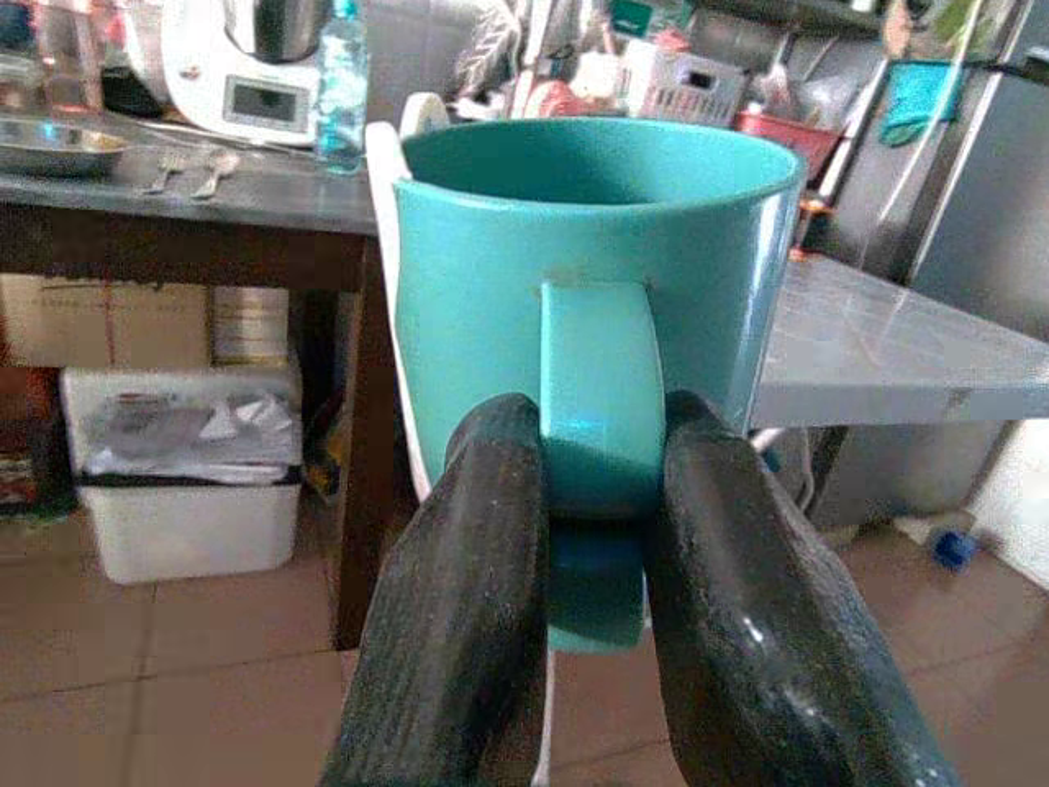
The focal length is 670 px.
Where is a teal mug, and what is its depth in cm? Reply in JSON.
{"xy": [581, 263], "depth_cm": 9.6}
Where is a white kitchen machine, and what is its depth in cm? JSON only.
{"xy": [241, 74], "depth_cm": 103.3}
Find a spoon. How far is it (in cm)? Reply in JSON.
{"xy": [223, 163], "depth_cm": 83.8}
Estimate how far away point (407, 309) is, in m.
0.12
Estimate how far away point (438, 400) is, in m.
0.13
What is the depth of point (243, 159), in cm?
93.8
